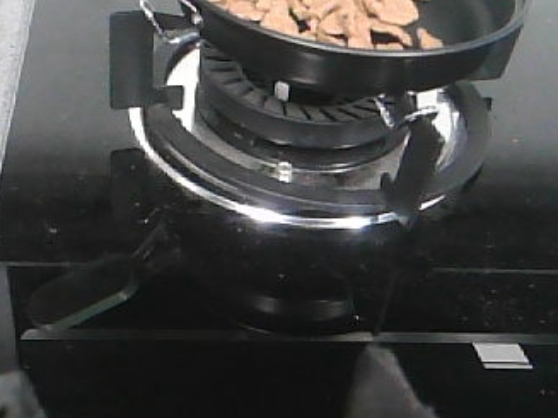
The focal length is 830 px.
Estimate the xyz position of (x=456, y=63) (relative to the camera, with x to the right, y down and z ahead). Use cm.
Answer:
(7.0, -5.8, 34.5)

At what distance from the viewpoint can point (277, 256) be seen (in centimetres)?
36.2

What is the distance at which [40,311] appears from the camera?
32.3cm

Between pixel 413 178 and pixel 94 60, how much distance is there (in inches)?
8.01

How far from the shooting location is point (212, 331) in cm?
32.5

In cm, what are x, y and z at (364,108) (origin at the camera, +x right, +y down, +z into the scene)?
(3.9, -4.6, 39.3)

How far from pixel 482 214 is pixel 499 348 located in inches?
3.24

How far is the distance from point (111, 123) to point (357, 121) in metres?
0.126

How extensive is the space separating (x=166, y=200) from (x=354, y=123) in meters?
0.092

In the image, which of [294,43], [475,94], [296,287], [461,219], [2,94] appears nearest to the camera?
[294,43]

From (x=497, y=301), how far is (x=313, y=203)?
87 mm

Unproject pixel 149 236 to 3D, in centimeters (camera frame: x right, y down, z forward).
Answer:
(-5.7, 1.2, 36.2)

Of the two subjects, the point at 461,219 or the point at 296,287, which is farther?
the point at 461,219

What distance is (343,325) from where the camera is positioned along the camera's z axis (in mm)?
338

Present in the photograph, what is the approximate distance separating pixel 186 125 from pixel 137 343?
128mm

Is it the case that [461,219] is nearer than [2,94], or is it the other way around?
[461,219]

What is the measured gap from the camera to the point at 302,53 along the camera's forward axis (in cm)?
33.0

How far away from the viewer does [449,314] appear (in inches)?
13.77

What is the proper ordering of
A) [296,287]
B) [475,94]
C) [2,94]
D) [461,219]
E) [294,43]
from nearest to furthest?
[294,43] → [296,287] → [461,219] → [2,94] → [475,94]

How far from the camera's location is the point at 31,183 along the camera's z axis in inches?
14.95

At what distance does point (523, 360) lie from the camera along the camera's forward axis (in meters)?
0.336

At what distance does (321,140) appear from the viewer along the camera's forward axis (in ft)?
1.262

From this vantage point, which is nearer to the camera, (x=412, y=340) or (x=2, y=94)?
(x=412, y=340)
